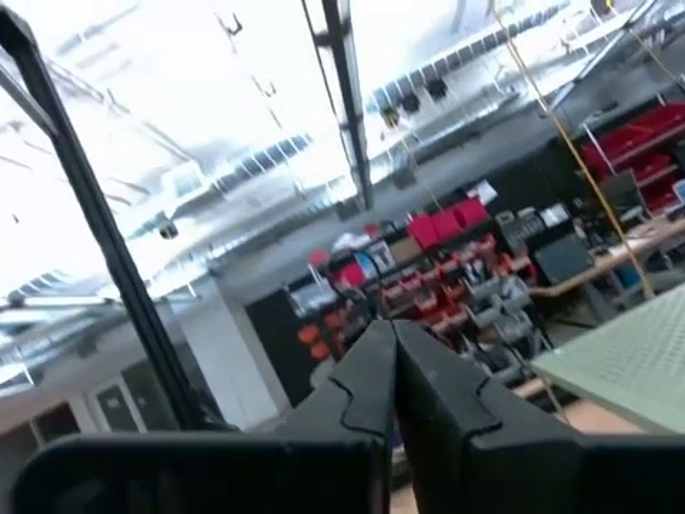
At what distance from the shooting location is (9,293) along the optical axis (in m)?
3.987

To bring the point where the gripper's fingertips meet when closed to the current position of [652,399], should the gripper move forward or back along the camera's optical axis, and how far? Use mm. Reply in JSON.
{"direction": "forward", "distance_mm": 184}

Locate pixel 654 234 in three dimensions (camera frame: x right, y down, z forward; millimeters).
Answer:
(1537, -109, 2230)

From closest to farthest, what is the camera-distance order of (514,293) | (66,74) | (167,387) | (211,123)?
1. (167,387)
2. (514,293)
3. (66,74)
4. (211,123)

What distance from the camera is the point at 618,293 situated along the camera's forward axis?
11.618 feet

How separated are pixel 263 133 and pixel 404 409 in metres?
3.828

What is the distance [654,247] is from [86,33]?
9.768 feet

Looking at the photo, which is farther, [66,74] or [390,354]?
[66,74]

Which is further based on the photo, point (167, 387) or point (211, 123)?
point (211, 123)

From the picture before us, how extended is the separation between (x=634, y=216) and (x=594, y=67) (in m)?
1.997

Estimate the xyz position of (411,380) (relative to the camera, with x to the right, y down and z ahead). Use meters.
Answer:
(0.013, 0.022, 0.083)

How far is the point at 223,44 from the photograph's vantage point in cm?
276.5

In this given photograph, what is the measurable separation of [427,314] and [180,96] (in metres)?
2.111

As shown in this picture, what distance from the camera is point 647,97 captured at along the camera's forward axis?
4465 mm

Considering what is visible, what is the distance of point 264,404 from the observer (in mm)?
4541

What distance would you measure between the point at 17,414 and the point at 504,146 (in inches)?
214.16

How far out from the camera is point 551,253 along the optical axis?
2236 mm

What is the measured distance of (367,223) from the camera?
459.9 centimetres

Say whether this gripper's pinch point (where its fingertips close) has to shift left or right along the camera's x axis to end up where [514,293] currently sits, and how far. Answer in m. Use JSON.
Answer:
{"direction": "right", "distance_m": 0.834}

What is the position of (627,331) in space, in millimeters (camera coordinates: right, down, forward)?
(278, 73, 442)

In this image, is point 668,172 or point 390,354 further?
point 668,172

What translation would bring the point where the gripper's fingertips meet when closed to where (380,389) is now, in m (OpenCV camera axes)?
(-0.006, 0.001, -0.039)

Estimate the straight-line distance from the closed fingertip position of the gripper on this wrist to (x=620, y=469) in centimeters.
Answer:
7.6

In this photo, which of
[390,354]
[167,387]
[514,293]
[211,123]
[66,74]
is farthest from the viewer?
[211,123]

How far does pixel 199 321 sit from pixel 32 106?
4.186 m

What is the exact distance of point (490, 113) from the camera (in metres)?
4.456

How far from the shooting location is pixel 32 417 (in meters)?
4.463
